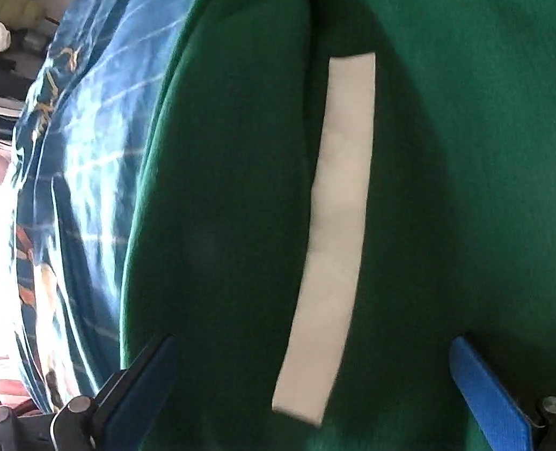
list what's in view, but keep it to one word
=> fabric
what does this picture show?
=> a green piece of cloth with a pale strip on it lies next to a blue patterned cloth, with gripper fingers at the bottom corners.
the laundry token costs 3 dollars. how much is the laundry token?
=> it costs 3 dollars.
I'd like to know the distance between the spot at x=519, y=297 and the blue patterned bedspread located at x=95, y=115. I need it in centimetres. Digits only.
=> 36.0
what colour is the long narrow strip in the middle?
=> it's off-white.
